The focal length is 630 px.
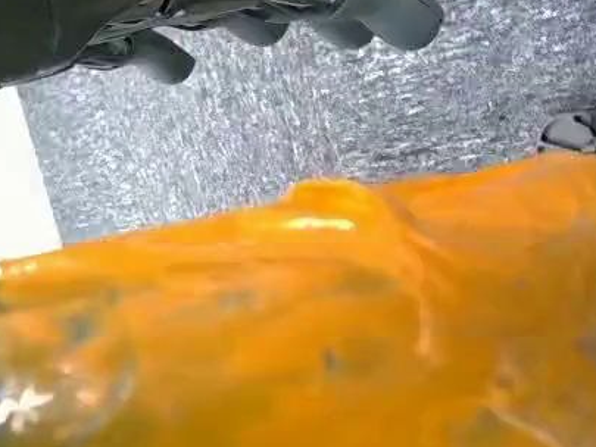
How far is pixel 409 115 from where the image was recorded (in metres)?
0.66

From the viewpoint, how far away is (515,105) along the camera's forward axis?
0.58 meters

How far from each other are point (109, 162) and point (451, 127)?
637mm

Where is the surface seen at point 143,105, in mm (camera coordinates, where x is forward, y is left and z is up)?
(946, 237, 181)

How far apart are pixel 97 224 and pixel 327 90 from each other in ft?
1.98

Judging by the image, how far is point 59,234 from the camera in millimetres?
1257

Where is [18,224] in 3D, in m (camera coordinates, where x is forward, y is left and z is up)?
(1.221, 0.556, -0.001)

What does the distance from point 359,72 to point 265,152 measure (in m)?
0.18

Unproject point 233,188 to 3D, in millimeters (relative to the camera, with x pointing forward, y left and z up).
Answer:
(872, 91, 49)

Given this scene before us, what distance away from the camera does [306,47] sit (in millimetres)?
717

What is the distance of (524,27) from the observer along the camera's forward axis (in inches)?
21.86

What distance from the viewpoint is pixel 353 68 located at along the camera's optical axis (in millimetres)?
683

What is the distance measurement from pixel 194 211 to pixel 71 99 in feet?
1.12

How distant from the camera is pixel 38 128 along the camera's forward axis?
1.19 meters

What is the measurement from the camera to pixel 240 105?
816 mm

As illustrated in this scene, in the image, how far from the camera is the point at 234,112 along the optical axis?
82.5cm
